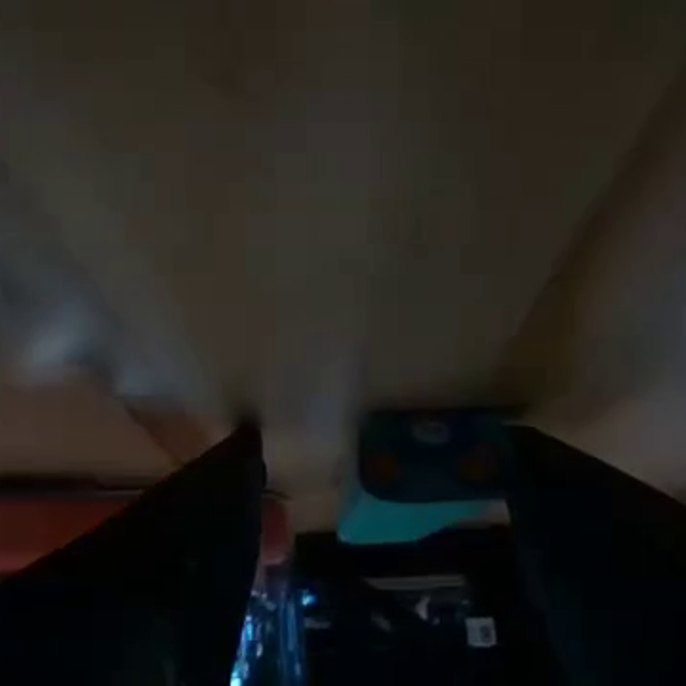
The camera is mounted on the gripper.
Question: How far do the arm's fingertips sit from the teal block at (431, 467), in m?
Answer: About 0.015 m from the teal block at (431, 467).

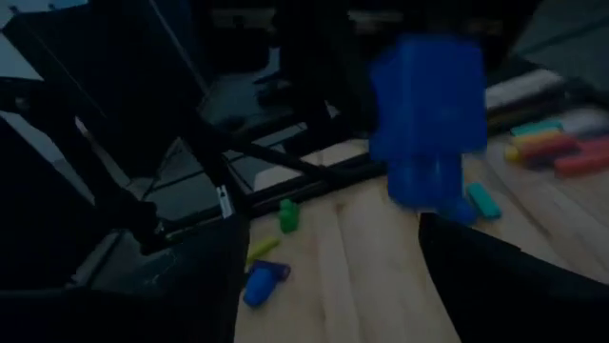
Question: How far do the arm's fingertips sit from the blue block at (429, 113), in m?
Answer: About 0.049 m from the blue block at (429, 113).

